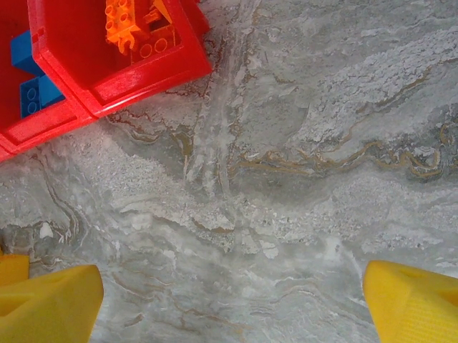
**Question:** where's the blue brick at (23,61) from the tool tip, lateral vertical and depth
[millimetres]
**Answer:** The arm brings its fingertips to the blue brick at (23,61) by translating the gripper 224 mm left, 53 mm up and 255 mm forward.

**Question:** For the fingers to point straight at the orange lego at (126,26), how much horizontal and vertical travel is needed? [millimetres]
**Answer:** The horizontal and vertical correction to target the orange lego at (126,26) is 88 mm left and 83 mm up.

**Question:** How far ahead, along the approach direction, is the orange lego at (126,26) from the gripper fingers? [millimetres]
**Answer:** Along the tool axis, the orange lego at (126,26) sits beyond the tool tip by 195 mm.

